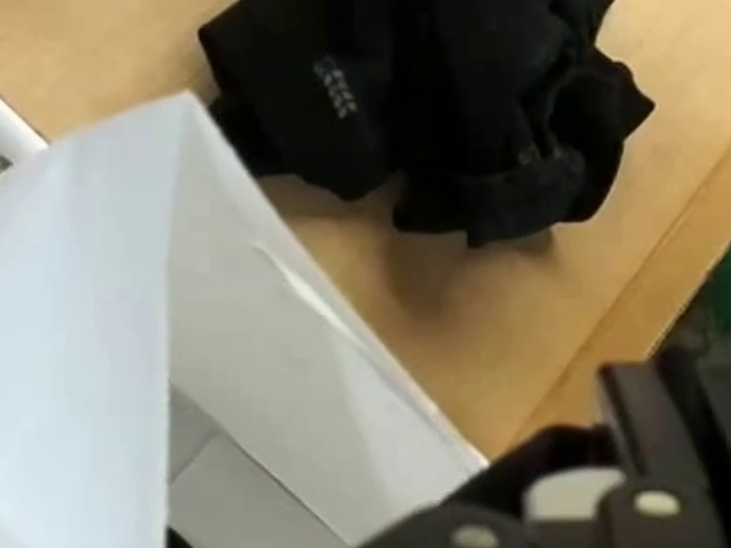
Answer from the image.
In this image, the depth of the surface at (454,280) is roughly 55.9 centimeters.
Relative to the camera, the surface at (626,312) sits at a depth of 57.8 centimeters.
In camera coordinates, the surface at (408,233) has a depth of 55.1 centimeters.
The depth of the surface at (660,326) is 55.9 centimeters.
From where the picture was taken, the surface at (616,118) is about 54.8 centimeters away.
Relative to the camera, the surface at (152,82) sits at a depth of 51.3 centimeters.
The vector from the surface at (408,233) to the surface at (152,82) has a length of 12.1 centimeters.
